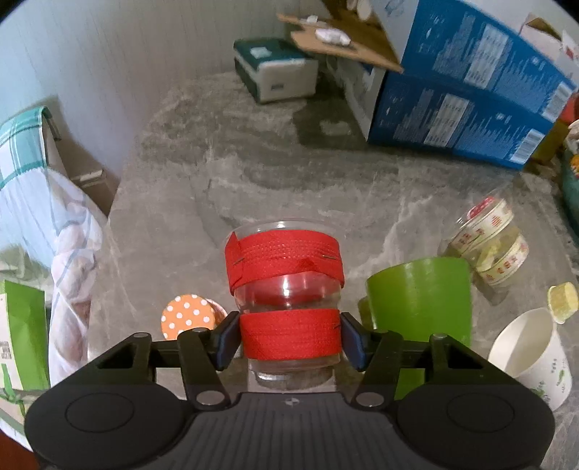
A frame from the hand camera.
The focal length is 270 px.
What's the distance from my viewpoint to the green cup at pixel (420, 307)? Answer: ~5.1in
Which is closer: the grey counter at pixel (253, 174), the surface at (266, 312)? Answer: The surface at (266, 312)
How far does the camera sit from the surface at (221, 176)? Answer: ~10.1in
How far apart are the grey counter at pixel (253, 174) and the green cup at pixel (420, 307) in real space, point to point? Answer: ~7.8in
